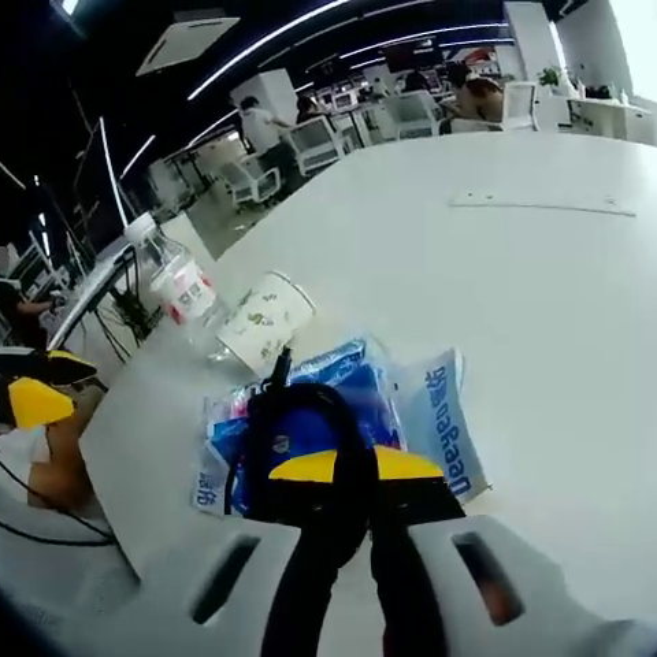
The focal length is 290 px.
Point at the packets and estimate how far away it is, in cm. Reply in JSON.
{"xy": [437, 424], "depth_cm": 15.3}
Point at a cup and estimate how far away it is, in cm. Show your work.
Location: (263, 318)
Opposite edges: (237, 359), (297, 284)
Size in pixels = sqrt((297 - 237)^2 + (359 - 284)^2) = 96 px
Actual size ≈ 8.3 cm
Depth = focal length * actual size / size in pixels = 290 * 8.3 / 96 = 25.1 cm
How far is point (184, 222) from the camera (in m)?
1.643
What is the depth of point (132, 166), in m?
3.768
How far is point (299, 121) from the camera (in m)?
2.476
